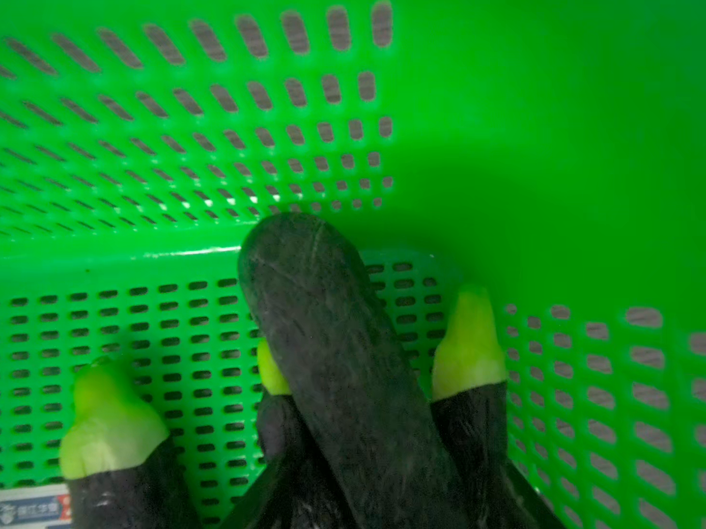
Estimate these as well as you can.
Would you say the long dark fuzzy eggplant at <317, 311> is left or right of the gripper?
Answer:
left
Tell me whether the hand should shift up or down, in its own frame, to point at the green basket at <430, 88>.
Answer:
up
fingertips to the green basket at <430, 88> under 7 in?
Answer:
yes
